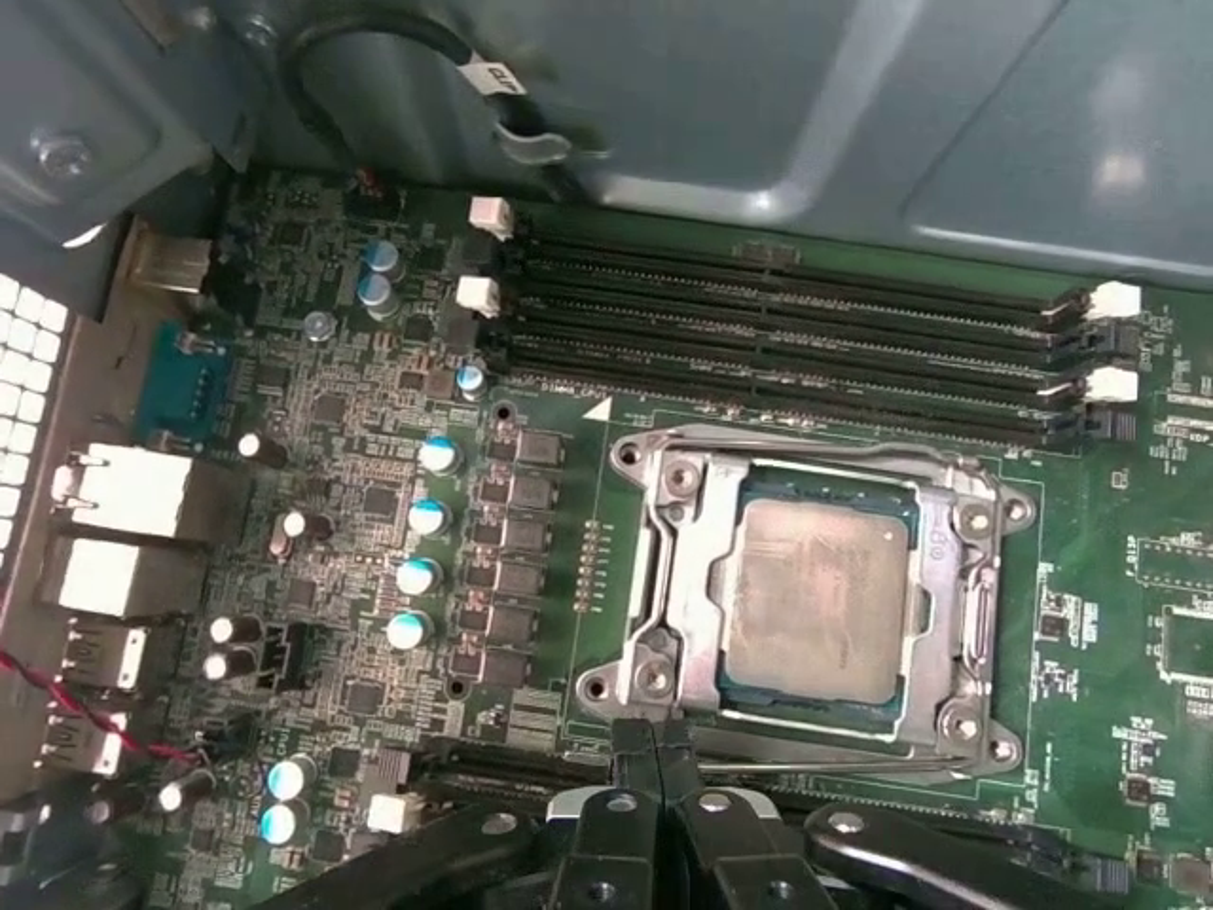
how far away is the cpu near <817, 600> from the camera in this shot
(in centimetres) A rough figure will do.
17cm
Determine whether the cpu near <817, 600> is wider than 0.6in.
Yes
